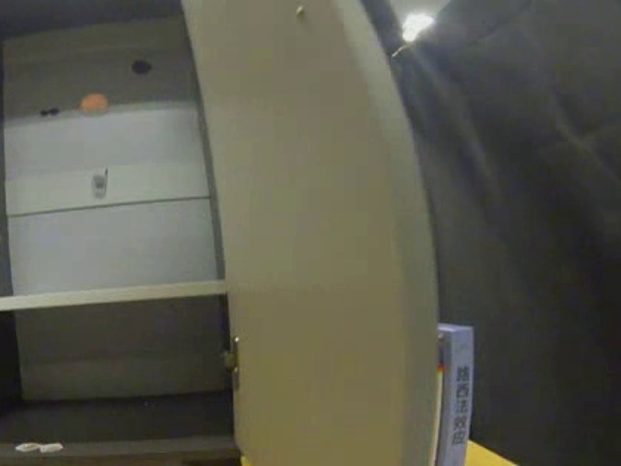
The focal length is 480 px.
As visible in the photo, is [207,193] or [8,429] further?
[207,193]

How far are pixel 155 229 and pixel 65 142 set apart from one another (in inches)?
9.73

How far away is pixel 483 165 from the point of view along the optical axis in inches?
46.27

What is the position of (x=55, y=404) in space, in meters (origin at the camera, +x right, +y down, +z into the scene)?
(-0.386, 0.303, 0.625)

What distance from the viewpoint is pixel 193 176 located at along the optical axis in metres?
0.82

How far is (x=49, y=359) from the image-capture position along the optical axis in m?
0.66

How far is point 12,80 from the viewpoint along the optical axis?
77.1 centimetres

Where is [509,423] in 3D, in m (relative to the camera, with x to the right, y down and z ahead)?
(0.503, 0.445, 0.988)

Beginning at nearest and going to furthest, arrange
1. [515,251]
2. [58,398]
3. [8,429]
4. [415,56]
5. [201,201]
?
[8,429]
[58,398]
[201,201]
[515,251]
[415,56]

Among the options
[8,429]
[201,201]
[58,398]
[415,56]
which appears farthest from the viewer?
[415,56]

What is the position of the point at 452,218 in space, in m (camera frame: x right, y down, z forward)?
(0.376, -0.057, 1.242)

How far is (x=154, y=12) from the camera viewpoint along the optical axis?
844mm

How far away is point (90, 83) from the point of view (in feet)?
2.67

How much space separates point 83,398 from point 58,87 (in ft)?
2.15

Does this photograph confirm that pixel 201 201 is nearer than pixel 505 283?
Yes

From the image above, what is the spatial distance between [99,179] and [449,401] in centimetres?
66.8

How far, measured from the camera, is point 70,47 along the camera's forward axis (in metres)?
0.82

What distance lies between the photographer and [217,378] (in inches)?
28.93

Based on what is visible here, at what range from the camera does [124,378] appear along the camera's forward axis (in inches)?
27.27

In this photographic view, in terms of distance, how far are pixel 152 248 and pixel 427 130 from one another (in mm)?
911

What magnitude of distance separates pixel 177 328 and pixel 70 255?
23.0cm

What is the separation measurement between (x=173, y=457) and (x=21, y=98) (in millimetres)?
768
